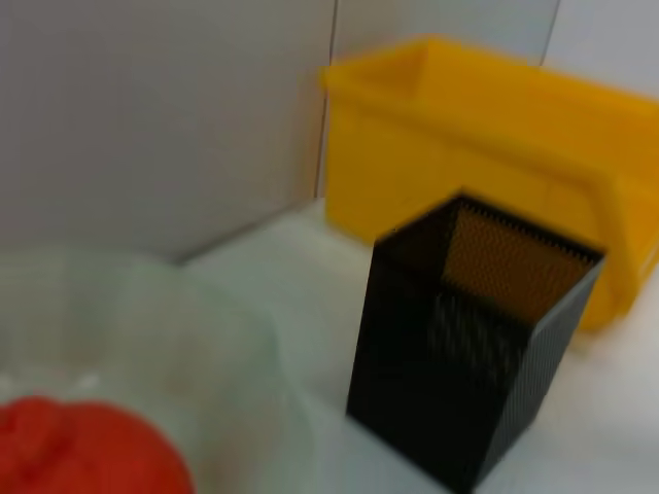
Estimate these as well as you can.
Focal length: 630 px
What's the distance to the spot at pixel (x=44, y=146) from the camera position in millimetres? No need to be exact. Digits only. Answer: 304
the camera and the spot at pixel (x=143, y=67) less than 200 mm apart? Answer: No.
Please report the distance between the lens and the spot at pixel (x=583, y=177). Give it in millimetres. No need to be exact. Digits only. Answer: 326
How far would I have to move to get from the spot at pixel (x=527, y=356) to the spot at pixel (x=375, y=125) in a straight line in millimetres? No need to be exact. Digits only. Answer: 205
Tell me by how much the spot at pixel (x=375, y=125) is farther from the camera than the spot at pixel (x=527, y=356). Give it in millimetres. No need to be exact. Digits only. Answer: 162
Distance of the spot at pixel (x=615, y=413) relative to the spot at pixel (x=583, y=177) in millimetres? No need to be exact. Digits only. Answer: 126
What's the distance to the spot at pixel (x=559, y=193) from the camera position in millimetres? No need to be exact. Digits only. Answer: 338
